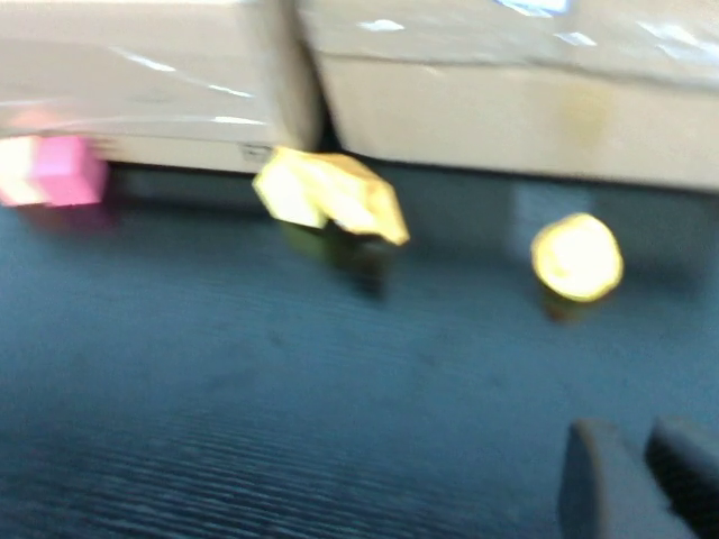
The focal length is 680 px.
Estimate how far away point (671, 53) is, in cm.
37.7
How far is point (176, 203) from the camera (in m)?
0.514
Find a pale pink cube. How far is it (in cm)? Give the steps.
Position in the image: (69, 171)
Endpoints: (32, 171), (107, 171)
Size in the image = 107 - 32 = 75 px
Actual size ~ 5.7 cm
Distance = focal length * actual size / size in the image = 680 * 5.7 / 75 = 51.7 cm
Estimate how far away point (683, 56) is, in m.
0.376
